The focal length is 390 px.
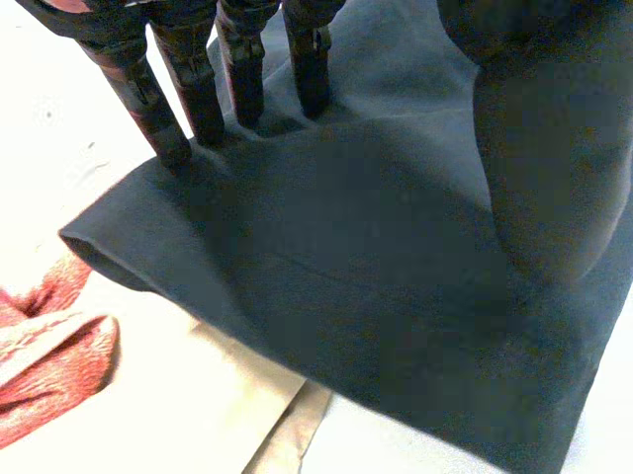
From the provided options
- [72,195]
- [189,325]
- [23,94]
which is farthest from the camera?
[23,94]

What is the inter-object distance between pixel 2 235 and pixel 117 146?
0.123 metres

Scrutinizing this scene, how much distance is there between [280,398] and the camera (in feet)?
0.487

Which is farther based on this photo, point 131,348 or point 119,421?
point 131,348

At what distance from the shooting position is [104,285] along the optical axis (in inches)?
8.44

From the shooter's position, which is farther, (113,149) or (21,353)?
(113,149)

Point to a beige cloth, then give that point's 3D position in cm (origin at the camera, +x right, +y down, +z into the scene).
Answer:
[199,396], at (-4.4, 5.9, 14.5)

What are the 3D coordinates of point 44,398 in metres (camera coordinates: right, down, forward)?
(-0.123, 0.071, 0.173)

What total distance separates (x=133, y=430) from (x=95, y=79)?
502 millimetres

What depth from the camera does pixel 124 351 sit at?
19.1cm

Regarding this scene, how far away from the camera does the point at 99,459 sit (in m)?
0.134

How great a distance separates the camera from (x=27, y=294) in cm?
23.2

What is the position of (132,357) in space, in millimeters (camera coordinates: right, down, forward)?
(-90, 57, 188)

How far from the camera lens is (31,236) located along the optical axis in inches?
10.58

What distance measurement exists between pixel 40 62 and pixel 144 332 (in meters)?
0.449

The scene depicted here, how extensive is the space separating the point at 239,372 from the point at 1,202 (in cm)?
26.0

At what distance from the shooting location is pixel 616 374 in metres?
0.124

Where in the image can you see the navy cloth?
(346, 257)

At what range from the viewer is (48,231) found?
0.269 metres
